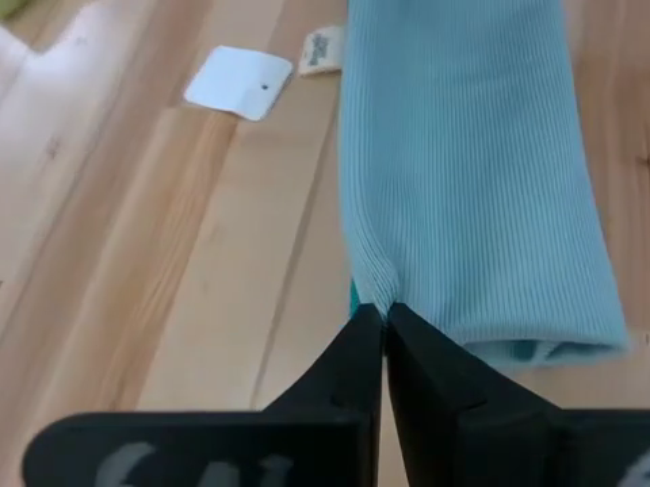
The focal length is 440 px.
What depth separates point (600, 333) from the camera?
12.2cm

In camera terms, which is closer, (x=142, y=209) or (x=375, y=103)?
(x=375, y=103)

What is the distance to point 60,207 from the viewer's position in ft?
0.699

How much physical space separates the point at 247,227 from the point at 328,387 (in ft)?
0.406

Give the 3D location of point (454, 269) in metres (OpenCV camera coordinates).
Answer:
(0.041, 0.008, 0.138)

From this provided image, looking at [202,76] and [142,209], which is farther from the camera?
[202,76]

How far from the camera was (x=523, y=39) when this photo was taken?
16.9 cm

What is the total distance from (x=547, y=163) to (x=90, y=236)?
19.2cm

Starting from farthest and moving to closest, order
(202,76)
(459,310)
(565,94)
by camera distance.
(202,76), (565,94), (459,310)

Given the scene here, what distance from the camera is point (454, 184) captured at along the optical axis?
0.499ft

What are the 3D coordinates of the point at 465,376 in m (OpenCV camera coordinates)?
(0.022, 0.020, 0.066)

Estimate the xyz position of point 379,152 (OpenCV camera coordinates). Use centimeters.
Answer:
(1.9, -3.2, 15.4)

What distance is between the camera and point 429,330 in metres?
0.087

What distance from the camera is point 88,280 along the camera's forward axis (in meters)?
0.192

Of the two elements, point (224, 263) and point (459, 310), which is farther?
point (224, 263)

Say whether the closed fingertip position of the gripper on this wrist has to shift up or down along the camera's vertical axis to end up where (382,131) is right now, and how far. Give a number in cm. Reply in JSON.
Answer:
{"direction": "up", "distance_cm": 6.1}

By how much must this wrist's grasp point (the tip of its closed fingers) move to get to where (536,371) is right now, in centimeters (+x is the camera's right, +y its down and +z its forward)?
(5.2, 2.0, 2.5)

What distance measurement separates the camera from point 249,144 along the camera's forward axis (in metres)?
0.197

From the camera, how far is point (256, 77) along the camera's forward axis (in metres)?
0.211

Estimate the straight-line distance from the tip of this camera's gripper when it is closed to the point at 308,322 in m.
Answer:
0.054

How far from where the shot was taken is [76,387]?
6.84 inches

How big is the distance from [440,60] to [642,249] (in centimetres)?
10.2

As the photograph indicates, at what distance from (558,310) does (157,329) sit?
0.143 m

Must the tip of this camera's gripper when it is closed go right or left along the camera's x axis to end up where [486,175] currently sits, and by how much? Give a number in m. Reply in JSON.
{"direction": "right", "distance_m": 0.042}

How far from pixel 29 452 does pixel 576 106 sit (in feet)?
0.580

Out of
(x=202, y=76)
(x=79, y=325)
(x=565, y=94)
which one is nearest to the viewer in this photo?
(x=565, y=94)

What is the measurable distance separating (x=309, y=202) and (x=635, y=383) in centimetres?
12.6
